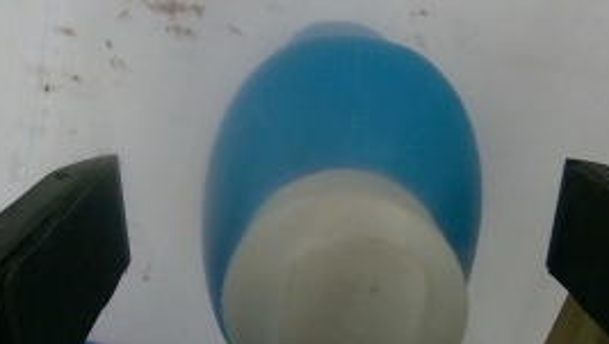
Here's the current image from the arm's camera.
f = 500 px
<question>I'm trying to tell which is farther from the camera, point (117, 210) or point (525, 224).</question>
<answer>point (525, 224)</answer>
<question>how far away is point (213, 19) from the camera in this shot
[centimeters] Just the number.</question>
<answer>23.9</answer>
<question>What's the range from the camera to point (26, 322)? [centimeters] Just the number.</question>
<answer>6.4</answer>
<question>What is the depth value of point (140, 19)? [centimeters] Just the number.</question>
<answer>24.0</answer>
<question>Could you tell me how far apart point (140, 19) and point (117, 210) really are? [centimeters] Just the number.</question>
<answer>17.4</answer>
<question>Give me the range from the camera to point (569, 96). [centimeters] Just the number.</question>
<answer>24.1</answer>
